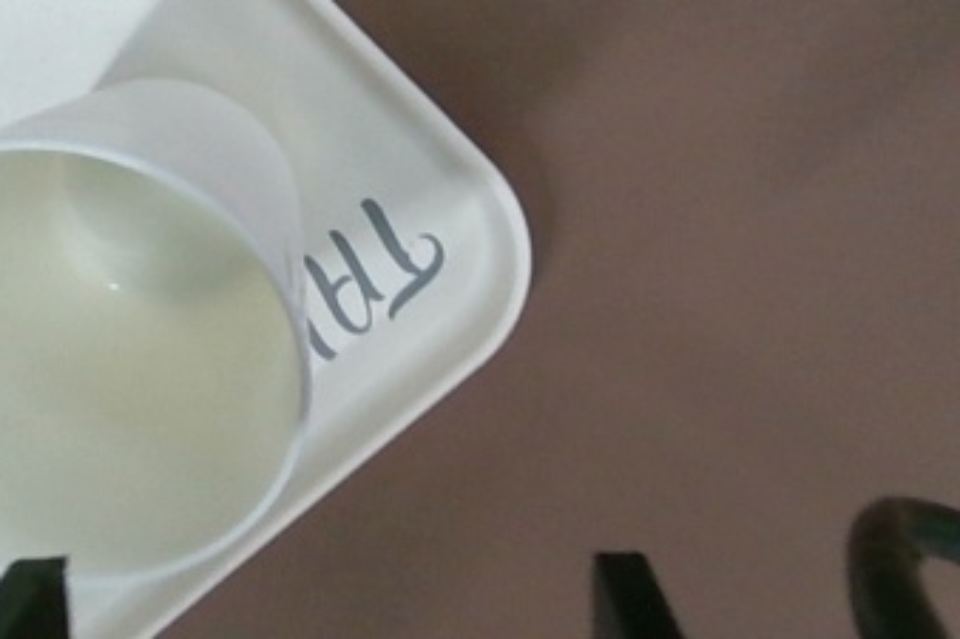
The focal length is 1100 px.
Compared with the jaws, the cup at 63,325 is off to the left.
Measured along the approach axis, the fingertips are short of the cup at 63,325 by 6.6 cm.
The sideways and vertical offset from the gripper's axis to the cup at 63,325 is 5.8 cm left and 2.4 cm up.
